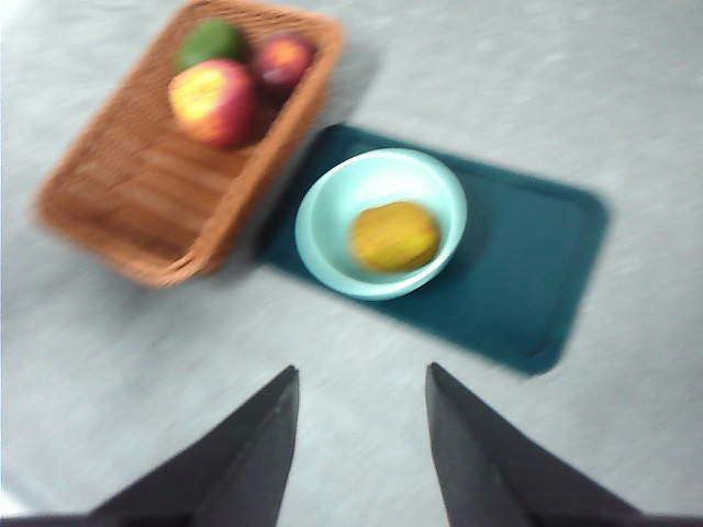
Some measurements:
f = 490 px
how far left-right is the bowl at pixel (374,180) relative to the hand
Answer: 1.1 centimeters to the right
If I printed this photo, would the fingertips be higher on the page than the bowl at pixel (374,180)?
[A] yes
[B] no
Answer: [B]
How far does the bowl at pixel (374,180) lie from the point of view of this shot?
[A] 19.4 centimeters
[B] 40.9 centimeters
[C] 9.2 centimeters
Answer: [B]
